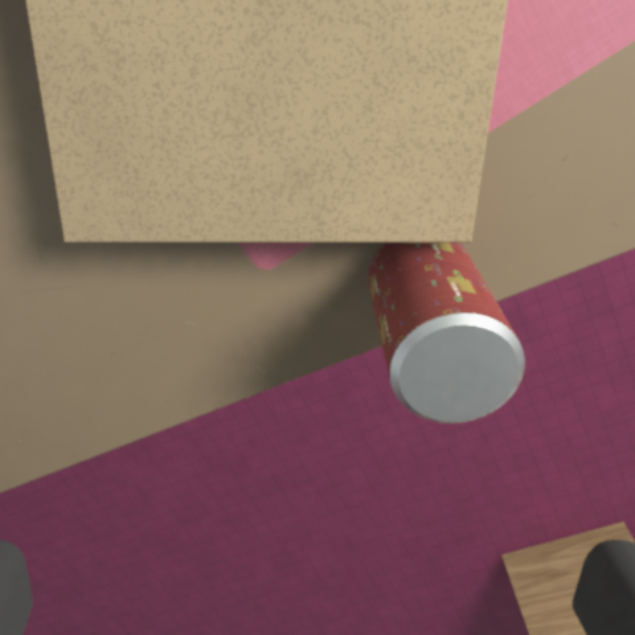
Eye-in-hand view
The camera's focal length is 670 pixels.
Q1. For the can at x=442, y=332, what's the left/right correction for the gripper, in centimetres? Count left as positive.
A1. -8.9

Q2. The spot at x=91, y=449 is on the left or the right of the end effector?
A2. left

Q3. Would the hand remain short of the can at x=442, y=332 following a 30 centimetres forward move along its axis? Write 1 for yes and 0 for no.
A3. 0

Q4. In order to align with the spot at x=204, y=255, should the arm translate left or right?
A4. left

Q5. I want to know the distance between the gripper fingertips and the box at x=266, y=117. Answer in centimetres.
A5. 27.7

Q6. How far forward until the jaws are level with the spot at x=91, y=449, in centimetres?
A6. 35.2

